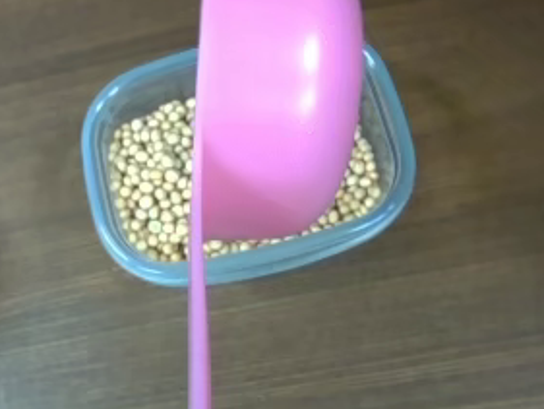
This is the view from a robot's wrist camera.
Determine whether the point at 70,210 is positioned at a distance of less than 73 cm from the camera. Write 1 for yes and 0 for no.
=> 1
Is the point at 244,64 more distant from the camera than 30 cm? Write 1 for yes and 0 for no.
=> 0
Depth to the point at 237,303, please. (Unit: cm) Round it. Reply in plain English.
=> The point at 237,303 sits about 36 cm away.
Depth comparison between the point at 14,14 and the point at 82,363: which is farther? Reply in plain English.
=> The point at 14,14 lies farther out.
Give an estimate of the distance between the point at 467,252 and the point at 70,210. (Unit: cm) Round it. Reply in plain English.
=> Close to 24 cm.
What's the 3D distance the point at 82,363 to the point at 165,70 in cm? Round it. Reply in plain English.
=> roughly 17 cm
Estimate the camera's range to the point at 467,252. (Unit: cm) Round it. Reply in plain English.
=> Maybe 37 cm.
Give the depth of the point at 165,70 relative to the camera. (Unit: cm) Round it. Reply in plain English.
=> 33 cm or so.
